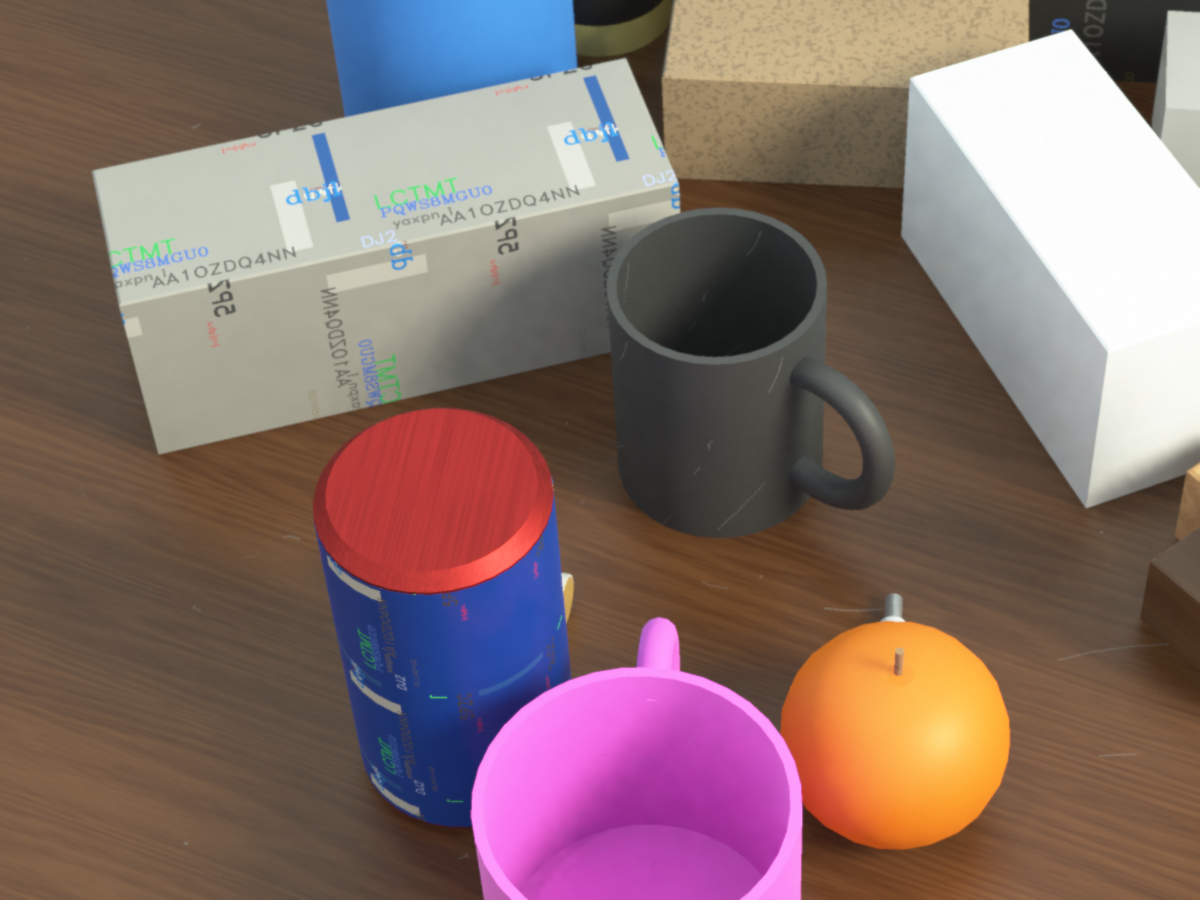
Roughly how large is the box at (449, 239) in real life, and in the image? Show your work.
Real size: about 18.5 cm
Edge pixels: (121, 313), (678, 189)
Apparent size = sqrt((678 - 121)^2 + (313 - 189)^2) = 571 px
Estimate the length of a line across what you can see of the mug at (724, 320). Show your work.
Real size: about 10.6 cm
Edge pixels: (700, 209), (770, 526)
Apparent size = sqrt((770 - 700)^2 + (526 - 209)^2) = 325 px
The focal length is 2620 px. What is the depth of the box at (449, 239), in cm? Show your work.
Depth = focal length * real size / apparent size = 2620 * 18.5 / 571 = 84.9 cm
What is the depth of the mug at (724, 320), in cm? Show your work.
Depth = focal length * real size / apparent size = 2620 * 10.6 / 325 = 85.5 cm
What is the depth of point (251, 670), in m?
0.83
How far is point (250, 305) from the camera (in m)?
0.85
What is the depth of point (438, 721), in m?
0.74
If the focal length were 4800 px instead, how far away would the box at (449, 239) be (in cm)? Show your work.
Depth = focal length * real size / apparent size = 4800 * 18.5 / 571 = 155.5 cm
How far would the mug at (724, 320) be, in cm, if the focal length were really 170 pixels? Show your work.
Depth = focal length * real size / apparent size = 170 * 10.6 / 325 = 5.5 cm
